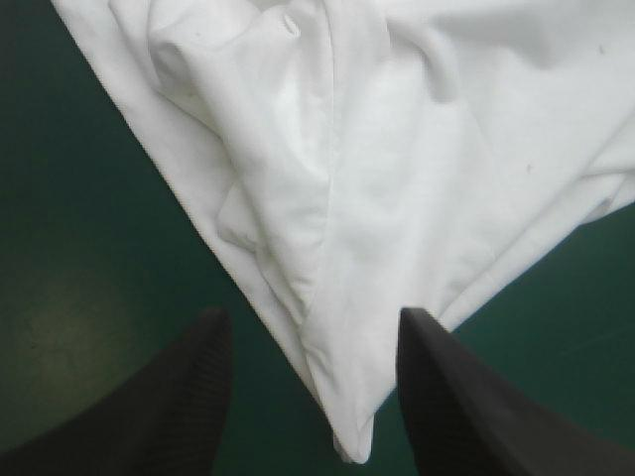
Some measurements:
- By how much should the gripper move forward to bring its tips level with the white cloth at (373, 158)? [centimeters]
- ~14.3 cm
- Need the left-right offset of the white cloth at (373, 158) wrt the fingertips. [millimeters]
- right 30 mm
